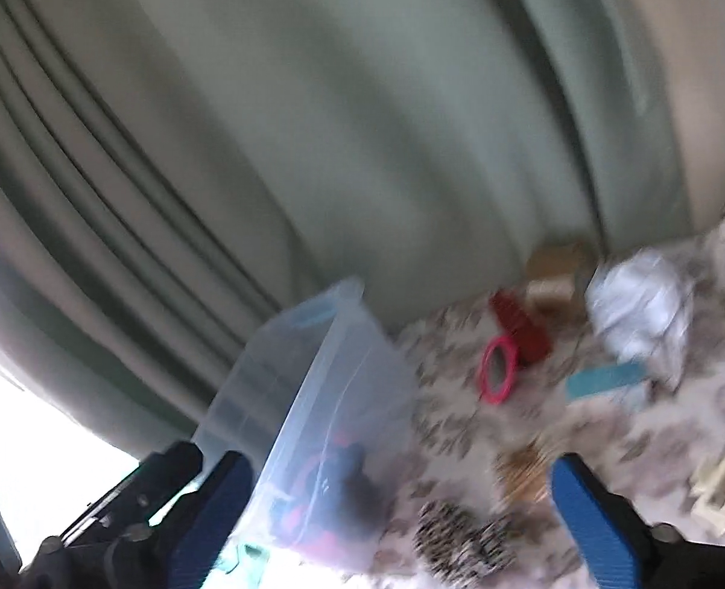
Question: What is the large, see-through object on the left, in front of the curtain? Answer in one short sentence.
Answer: It is a clear plastic bin with some things inside.

Question: From where this photo was taken, how far away is pixel (440, 335) (cm)? Just the number.
Answer: 52.2

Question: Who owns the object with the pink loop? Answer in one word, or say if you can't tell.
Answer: Unknown

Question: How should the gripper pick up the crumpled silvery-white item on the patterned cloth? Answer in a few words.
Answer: Gently, with a light squeeze.

